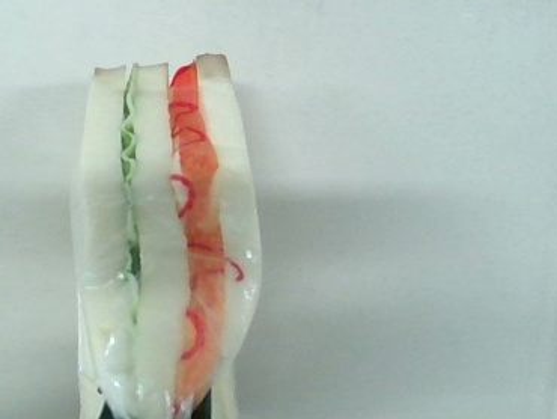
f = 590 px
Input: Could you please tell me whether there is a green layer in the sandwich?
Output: Yes, there is.
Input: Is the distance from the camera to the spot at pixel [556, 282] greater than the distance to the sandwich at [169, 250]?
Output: yes
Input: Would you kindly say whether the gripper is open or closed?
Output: Partly open, with the sandwich between its fingers.
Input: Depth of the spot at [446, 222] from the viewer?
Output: 28.3 centimeters, roughly.
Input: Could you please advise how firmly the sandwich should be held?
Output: Gently, to avoid squashing it.
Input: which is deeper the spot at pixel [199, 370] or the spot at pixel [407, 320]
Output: The spot at pixel [407, 320] is the farther one.
